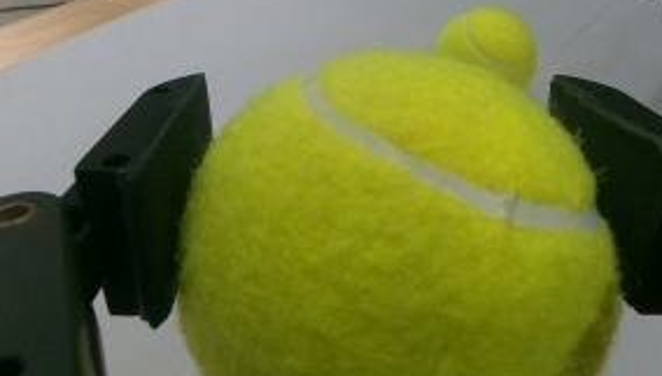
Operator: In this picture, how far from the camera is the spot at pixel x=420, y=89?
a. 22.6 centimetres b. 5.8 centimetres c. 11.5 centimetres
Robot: b.
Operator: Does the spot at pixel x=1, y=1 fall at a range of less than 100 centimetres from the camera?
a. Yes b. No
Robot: b.
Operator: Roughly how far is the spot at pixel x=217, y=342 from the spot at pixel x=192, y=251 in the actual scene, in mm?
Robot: 14 millimetres
